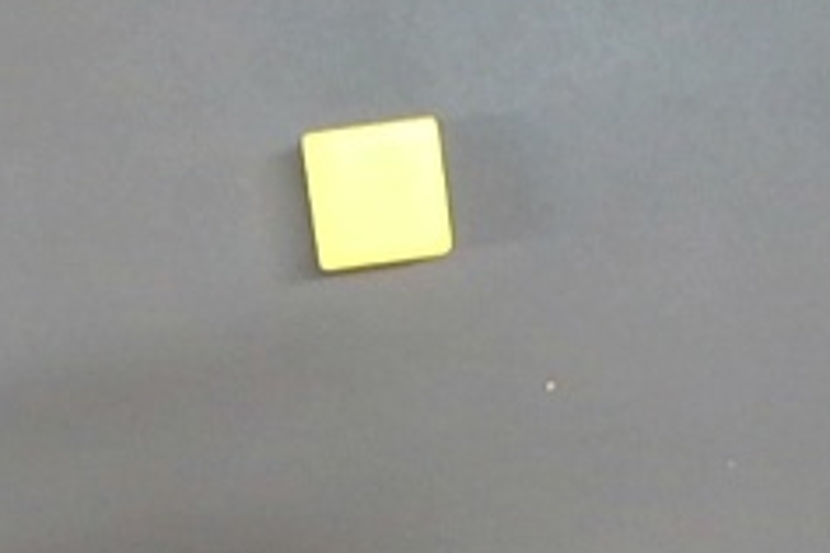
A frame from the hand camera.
width (the yellow block located at (372,176)) (mm) = 49
